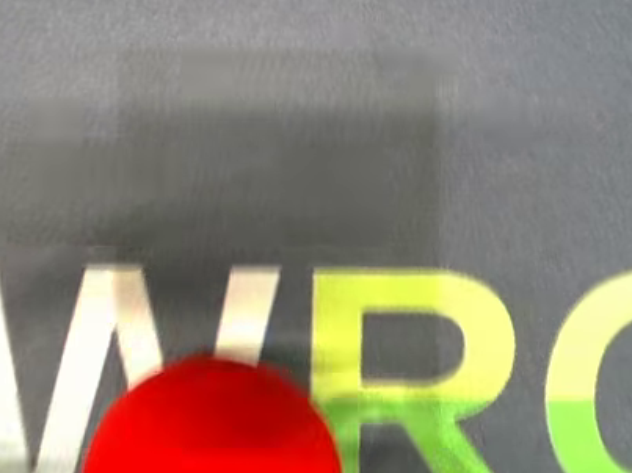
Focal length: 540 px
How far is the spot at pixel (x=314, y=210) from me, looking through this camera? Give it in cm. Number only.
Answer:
9.2
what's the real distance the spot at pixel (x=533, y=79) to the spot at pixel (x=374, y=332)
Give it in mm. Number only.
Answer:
52
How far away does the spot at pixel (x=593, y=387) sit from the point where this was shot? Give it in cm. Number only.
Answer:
9.9
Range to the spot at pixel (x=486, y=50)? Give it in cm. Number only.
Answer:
9.6
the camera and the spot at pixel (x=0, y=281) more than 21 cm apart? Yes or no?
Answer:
No
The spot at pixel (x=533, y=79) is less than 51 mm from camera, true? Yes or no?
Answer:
No
